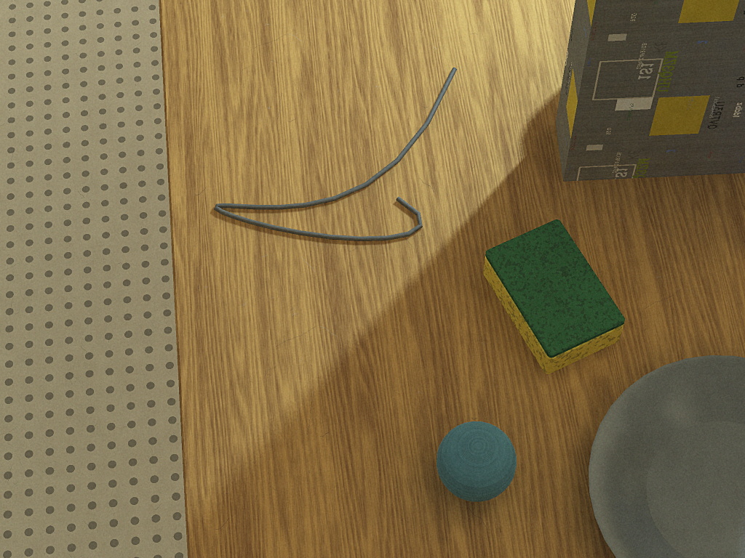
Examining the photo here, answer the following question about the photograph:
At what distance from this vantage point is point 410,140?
1.238m

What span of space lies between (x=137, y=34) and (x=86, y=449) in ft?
2.418

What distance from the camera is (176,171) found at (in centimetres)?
123.0

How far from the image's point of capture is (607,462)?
1.081 meters

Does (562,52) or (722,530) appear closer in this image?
(722,530)

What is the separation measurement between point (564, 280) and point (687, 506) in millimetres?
189

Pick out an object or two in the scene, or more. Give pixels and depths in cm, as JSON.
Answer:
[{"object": "ball", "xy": [476, 461], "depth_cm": 104.5}]

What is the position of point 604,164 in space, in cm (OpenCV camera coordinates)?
(18.4, -9.1, 120.1)

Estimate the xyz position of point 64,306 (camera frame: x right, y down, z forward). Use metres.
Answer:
(-0.456, 0.041, 2.242)

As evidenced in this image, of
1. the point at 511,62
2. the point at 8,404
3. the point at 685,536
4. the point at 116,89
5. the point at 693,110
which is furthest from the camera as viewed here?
the point at 116,89

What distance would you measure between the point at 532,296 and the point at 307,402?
0.185 metres

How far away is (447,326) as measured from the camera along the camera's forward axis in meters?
1.158

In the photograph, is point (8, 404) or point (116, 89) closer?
point (8, 404)

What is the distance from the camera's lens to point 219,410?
112.6 cm

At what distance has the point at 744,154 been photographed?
1198mm

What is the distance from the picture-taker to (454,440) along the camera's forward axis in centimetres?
105.7

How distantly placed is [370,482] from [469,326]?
0.484ft

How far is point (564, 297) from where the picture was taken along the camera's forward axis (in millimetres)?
1130
